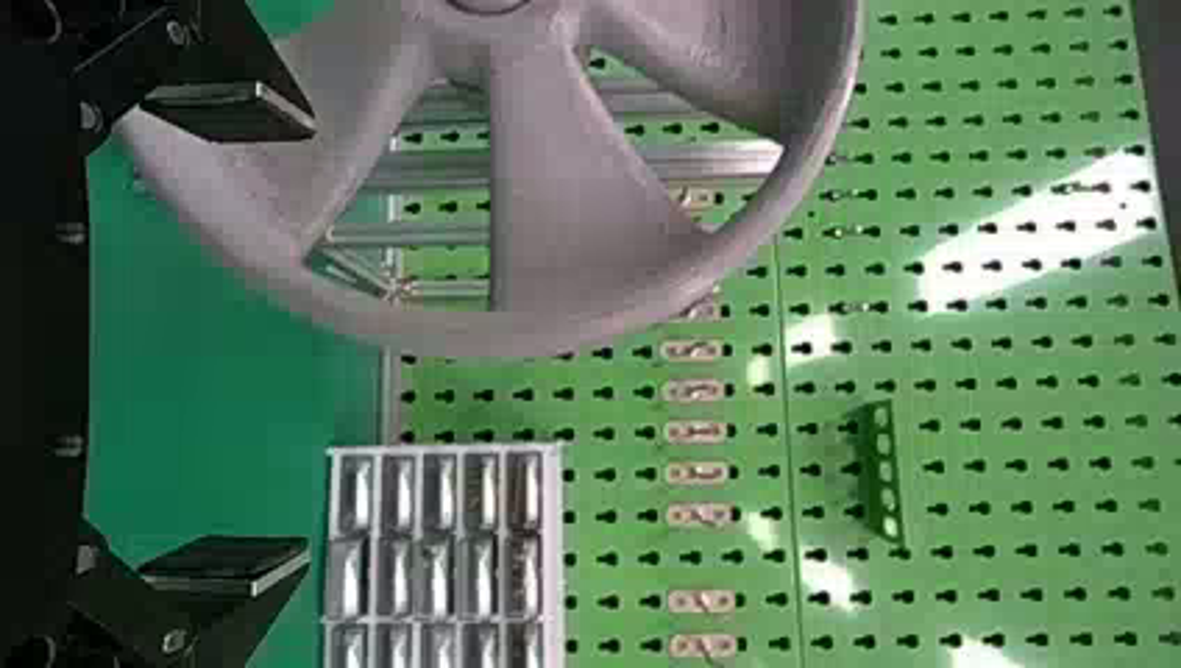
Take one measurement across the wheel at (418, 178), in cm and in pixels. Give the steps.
True span ≈ 22.4 cm
Endpoints: (149, 178), (811, 178)
Span in the image = 811 - 149 = 662 px
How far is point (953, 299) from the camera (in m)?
0.746
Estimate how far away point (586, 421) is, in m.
0.739
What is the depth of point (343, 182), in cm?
22.8
